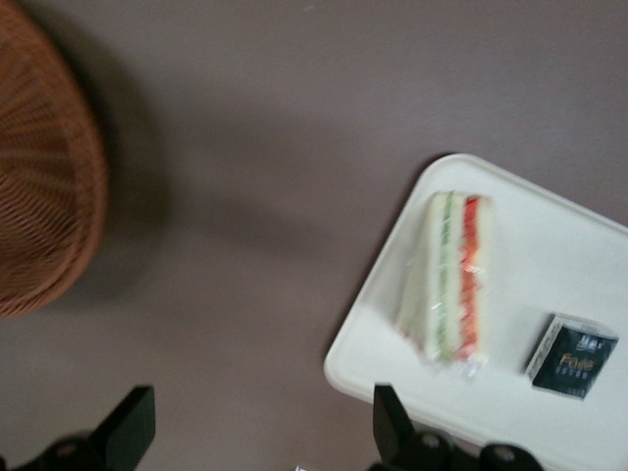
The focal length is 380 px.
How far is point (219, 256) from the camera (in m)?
0.377
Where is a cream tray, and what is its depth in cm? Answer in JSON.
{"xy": [510, 393], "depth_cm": 40.8}
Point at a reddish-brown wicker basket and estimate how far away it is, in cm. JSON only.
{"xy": [44, 187], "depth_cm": 34.9}
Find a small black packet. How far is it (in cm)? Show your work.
Pixel: (571, 356)
Endpoints: (552, 391), (590, 321)
Size in pixels = √((590 − 552)² + (391 − 321)²) = 80 px
Actual size ≈ 8.0 cm
Distance from the camera = focal length × actual size ÷ size in pixels = 380 × 8.0 ÷ 80 = 38.0 cm
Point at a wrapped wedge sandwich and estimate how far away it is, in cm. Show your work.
Pixel: (448, 278)
Endpoints: (439, 364), (449, 192)
Size in pixels = √((449 − 439)² + (364 − 192)²) = 172 px
Actual size ≈ 14.8 cm
Distance from the camera = focal length × actual size ÷ size in pixels = 380 × 14.8 ÷ 172 = 32.7 cm
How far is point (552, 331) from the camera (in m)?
0.376
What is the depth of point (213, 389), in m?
0.429
